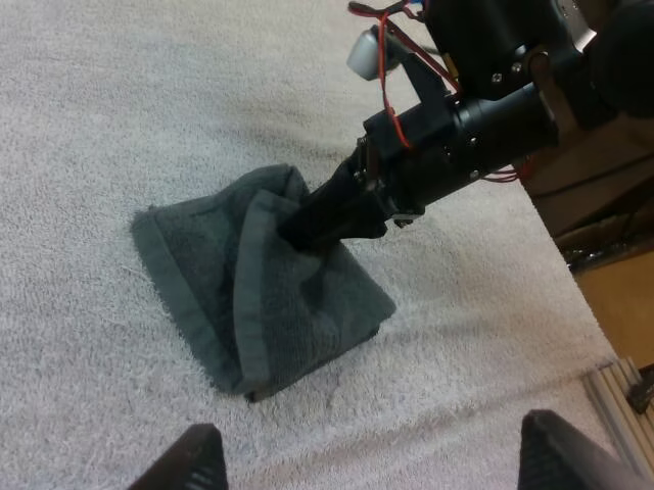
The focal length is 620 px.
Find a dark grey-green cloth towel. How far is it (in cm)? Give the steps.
Position in the image: (264, 311)
Endpoints: (215, 195), (316, 368)
Span in the image = √((316 − 215)² + (368 − 195)²) = 200 px
True span ≈ 12.4 cm
Depth = focal length × true span ÷ span in the image = 620 × 12.4 ÷ 200 = 38.4 cm
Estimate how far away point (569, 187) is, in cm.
94.0
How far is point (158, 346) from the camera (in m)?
0.341
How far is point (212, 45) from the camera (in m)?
0.472
